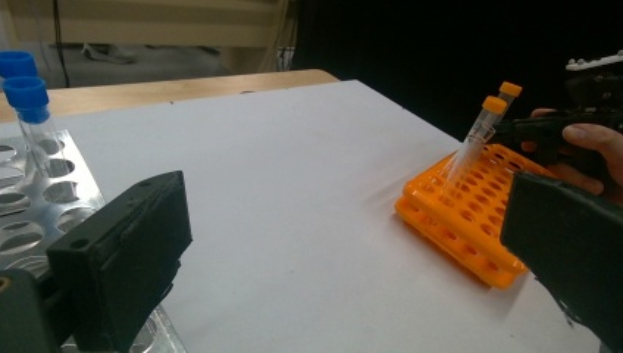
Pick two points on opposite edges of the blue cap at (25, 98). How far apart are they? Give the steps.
Physical span ~ 2.3 cm
Edge pixels: (24, 77), (28, 123)
Apparent span = sqrt((28 - 24)**2 + (123 - 77)**2) = 46 px
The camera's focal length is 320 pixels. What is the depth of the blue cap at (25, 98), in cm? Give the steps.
Distance from the camera = focal length * physical span / apparent span = 320 * 2.3 / 46 = 16.0 cm
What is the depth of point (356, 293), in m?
0.259
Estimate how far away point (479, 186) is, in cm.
35.0
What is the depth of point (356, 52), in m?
1.442
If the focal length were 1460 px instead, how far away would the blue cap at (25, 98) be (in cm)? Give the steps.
Distance from the camera = focal length * physical span / apparent span = 1460 * 2.3 / 46 = 73.0 cm
